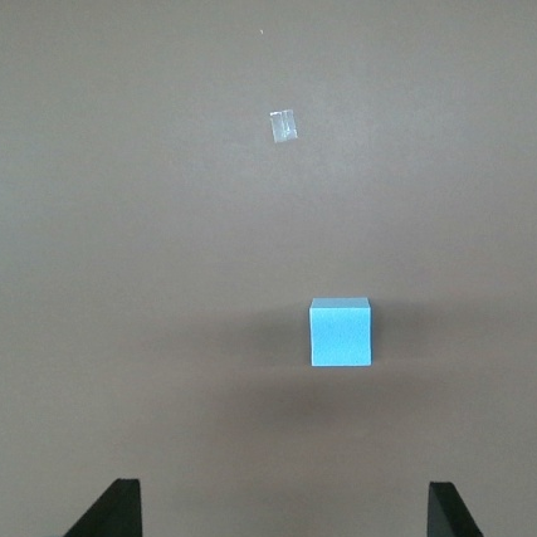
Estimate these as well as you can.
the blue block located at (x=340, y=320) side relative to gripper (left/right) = Right
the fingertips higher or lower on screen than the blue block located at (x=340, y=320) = Lower
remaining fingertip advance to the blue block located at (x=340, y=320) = 32.2 cm
